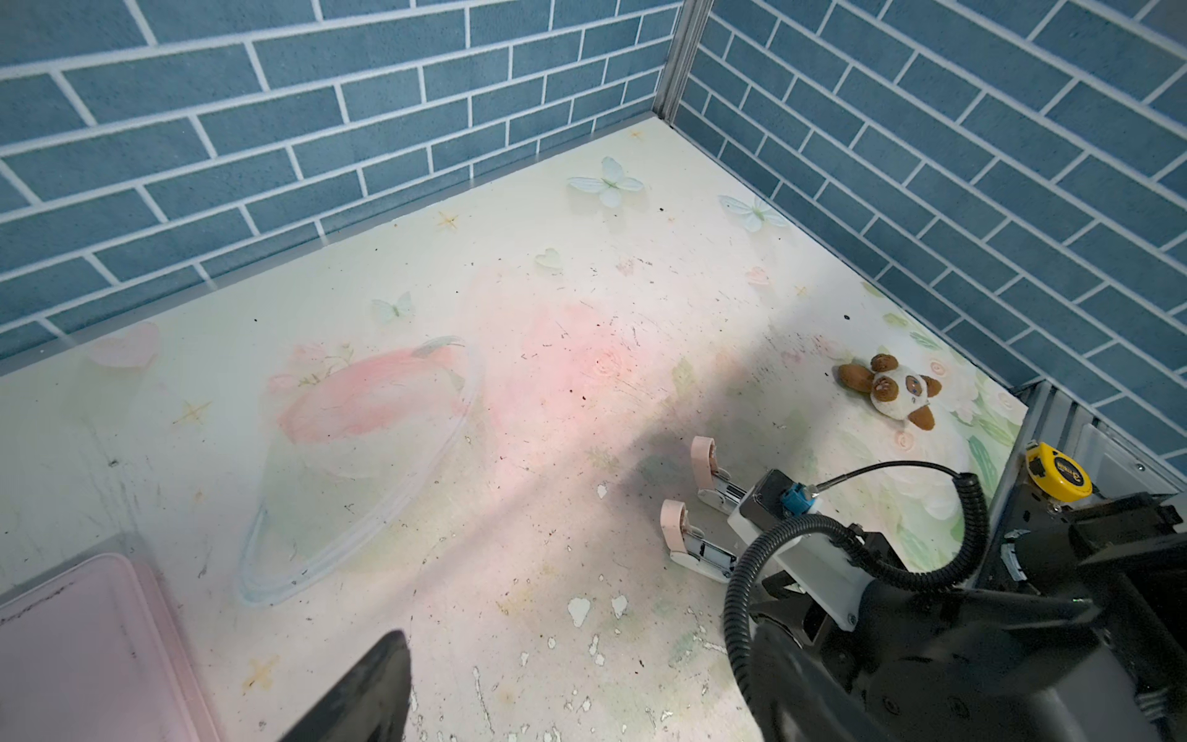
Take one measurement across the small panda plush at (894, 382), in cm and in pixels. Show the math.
True size ≈ 5.8 cm
Endpoints: (879, 410), (903, 367)
Size in pixels = √((903 − 879)² + (410 − 367)²) = 49 px
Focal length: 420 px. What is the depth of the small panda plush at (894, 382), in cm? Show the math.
Depth = focal length × true size / size in pixels = 420 × 5.8 / 49 = 49.7 cm
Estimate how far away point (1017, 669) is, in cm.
15.6
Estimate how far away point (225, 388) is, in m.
0.38
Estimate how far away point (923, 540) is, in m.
0.44
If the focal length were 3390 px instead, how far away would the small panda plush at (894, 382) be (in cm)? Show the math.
Depth = focal length × true size / size in pixels = 3390 × 5.8 / 49 = 401.3 cm
